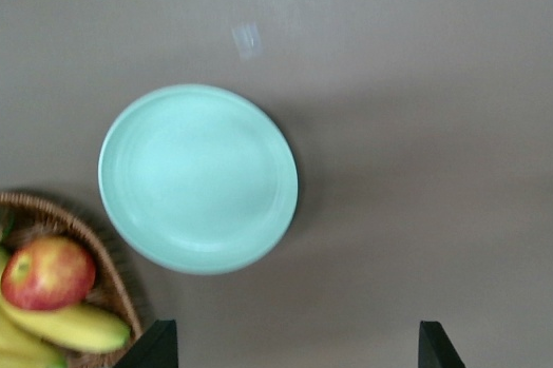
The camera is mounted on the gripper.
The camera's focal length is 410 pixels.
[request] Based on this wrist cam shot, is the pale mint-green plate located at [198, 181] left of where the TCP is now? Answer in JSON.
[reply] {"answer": true}
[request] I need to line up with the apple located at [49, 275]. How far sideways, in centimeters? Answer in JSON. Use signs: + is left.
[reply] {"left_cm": 25.2}
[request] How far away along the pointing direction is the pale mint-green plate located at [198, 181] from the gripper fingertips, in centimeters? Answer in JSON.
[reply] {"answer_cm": 27.5}
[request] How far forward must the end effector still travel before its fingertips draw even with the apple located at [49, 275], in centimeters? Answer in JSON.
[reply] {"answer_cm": 21.6}
